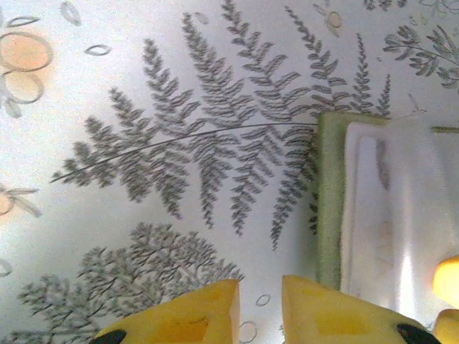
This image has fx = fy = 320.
how should u move the fingers to reach the holder @ (331,200) (side, height, depth)
A. 30 millimetres right, 3 millimetres up, 48 millimetres forward
B. 30 millimetres left, 3 millimetres up, 48 millimetres forward
A
